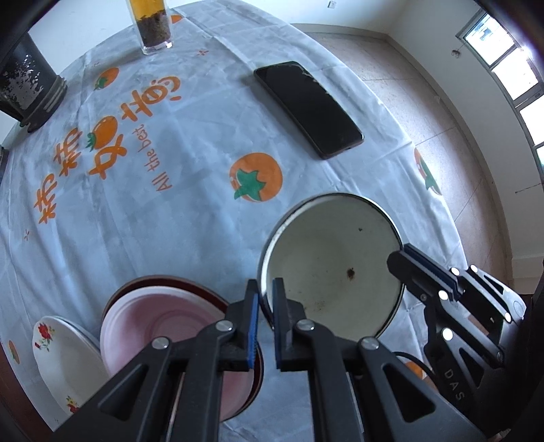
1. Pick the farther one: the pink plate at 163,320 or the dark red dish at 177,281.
Of the pink plate at 163,320 and the dark red dish at 177,281, the camera is farther from the pink plate.
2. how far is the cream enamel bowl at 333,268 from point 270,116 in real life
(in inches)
The 3D distance between point 270,116 and the cream enamel bowl at 333,268 comes to 7.2 in.
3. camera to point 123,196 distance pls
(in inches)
Point 123,196 has a depth from the camera of 7.2 in.
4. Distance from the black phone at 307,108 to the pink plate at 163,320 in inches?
The actual distance between the pink plate at 163,320 and the black phone at 307,108 is close to 10.9 in.
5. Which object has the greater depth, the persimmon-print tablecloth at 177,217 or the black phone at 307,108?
Given the persimmon-print tablecloth at 177,217 and the black phone at 307,108, the farther one from the lens is the black phone.
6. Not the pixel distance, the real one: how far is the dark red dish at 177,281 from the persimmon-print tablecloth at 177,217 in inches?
The estimated distance from the persimmon-print tablecloth at 177,217 to the dark red dish at 177,281 is 3.3 in.
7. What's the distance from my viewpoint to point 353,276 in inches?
From the viewpoint of this photo, point 353,276 is 5.9 in away.
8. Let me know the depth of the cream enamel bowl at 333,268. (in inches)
The distance from the camera to the cream enamel bowl at 333,268 is 5.9 in.
